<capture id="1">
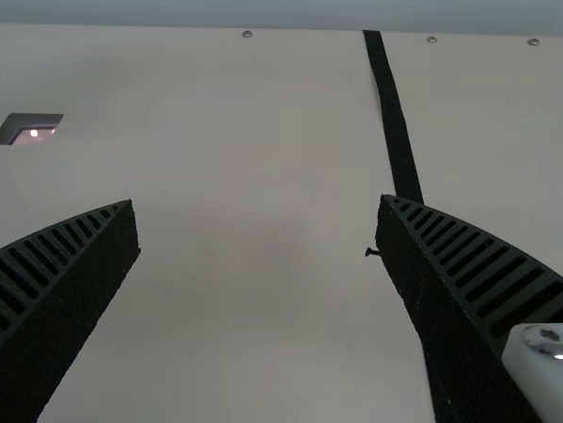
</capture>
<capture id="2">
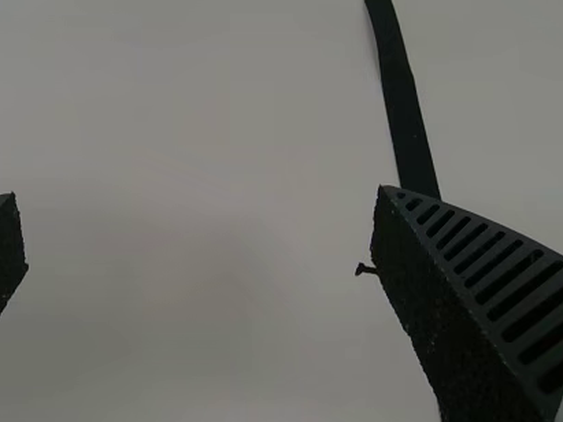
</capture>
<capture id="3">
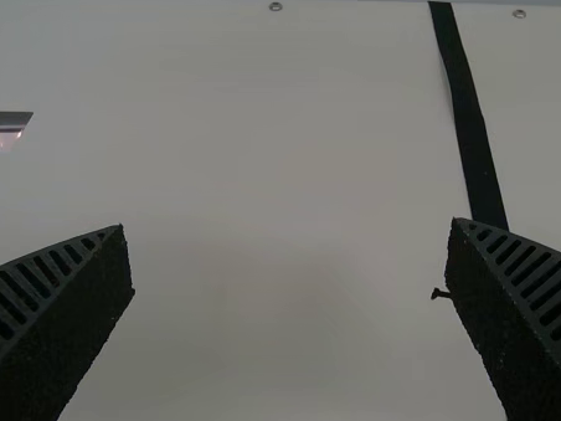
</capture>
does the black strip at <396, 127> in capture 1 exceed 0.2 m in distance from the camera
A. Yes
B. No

A

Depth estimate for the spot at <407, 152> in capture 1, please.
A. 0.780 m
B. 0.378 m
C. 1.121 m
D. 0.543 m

B

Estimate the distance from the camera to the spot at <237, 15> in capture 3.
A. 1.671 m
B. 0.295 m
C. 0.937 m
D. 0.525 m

D

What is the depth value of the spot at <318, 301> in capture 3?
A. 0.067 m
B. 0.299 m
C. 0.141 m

B

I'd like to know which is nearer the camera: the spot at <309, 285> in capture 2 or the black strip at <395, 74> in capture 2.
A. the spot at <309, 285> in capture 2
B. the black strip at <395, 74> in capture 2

A

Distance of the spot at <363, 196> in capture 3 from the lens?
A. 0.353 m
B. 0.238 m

A

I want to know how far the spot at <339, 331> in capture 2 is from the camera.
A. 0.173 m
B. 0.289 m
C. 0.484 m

B

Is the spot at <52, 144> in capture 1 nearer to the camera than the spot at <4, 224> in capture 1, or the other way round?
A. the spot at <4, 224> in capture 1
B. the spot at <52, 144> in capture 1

A

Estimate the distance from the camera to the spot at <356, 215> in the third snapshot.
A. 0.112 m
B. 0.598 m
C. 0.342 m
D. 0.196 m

C

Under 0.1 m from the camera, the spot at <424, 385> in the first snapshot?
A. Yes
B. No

B

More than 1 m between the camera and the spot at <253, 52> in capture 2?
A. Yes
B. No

B

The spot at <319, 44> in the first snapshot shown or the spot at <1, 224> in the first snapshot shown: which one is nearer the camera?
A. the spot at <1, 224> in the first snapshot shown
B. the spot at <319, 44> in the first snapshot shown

A

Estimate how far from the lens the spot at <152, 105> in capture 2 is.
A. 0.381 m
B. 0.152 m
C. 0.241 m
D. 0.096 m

A

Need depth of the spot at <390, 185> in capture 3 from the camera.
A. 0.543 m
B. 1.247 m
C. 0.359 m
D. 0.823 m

C

